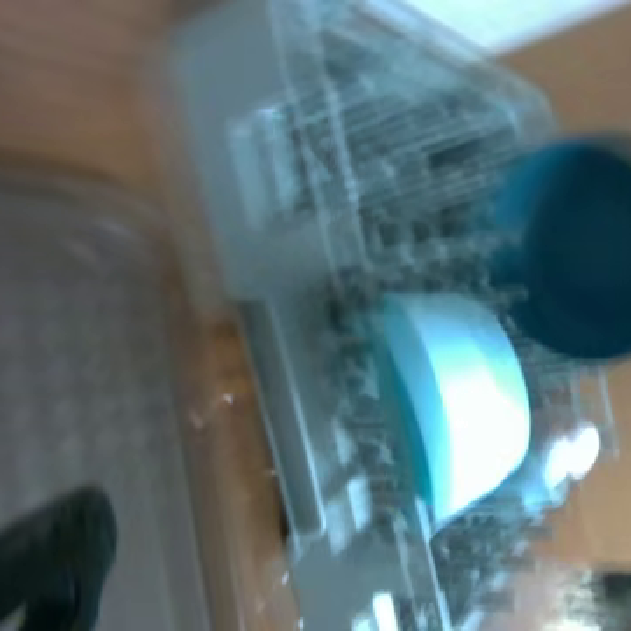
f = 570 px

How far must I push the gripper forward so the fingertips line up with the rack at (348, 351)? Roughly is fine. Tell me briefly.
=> Something like 8 inches.
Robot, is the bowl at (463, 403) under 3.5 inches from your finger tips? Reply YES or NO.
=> NO.
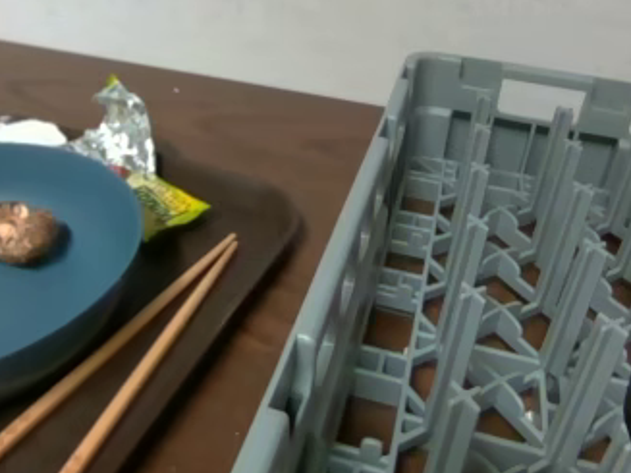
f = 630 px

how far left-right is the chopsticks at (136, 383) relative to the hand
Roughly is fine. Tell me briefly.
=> I'd say 3 inches to the left.
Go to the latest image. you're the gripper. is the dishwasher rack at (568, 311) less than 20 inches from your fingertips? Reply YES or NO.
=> YES.
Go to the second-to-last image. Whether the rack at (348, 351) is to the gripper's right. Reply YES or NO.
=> NO.
